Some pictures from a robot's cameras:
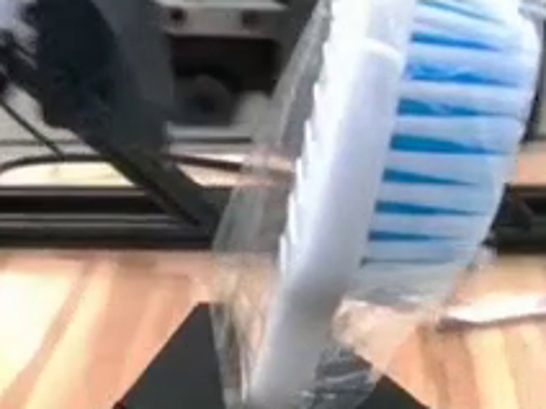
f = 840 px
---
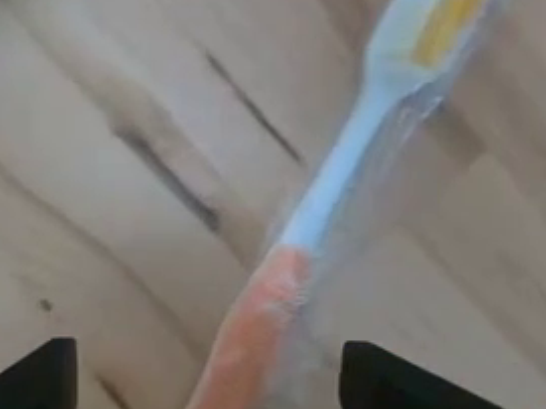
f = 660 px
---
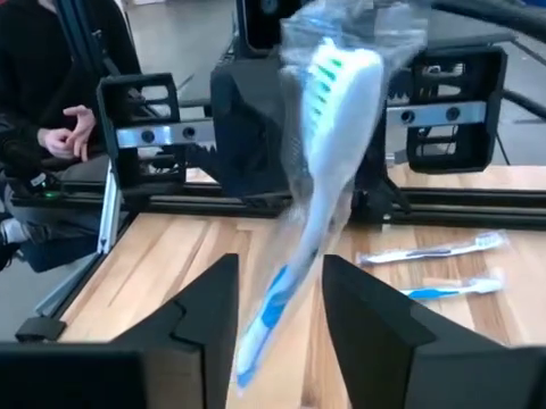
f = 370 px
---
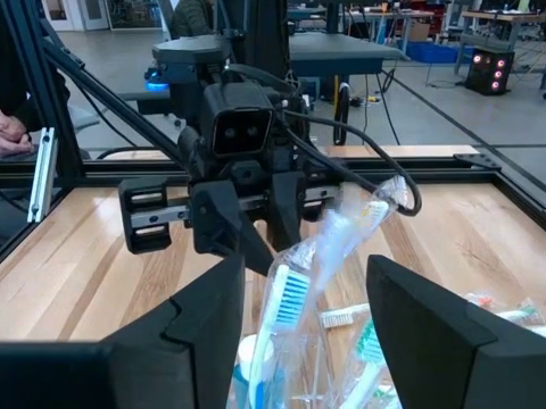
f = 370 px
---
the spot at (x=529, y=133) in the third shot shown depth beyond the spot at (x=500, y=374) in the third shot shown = 247 centimeters.
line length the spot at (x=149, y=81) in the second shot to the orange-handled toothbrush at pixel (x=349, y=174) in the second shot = 4 centimeters.
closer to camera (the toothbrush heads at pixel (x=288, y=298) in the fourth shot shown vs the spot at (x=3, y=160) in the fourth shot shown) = The toothbrush heads at pixel (x=288, y=298) in the fourth shot shown.
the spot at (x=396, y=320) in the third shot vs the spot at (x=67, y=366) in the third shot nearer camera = The spot at (x=67, y=366) in the third shot.
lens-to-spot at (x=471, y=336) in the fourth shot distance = 6 centimeters.
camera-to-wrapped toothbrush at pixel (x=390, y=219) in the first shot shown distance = 7 centimeters.
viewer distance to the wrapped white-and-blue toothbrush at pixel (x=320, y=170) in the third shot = 9 centimeters.
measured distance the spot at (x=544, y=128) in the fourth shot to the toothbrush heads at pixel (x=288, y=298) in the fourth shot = 412 centimeters.
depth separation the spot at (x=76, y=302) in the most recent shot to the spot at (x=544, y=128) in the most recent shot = 299 centimeters.
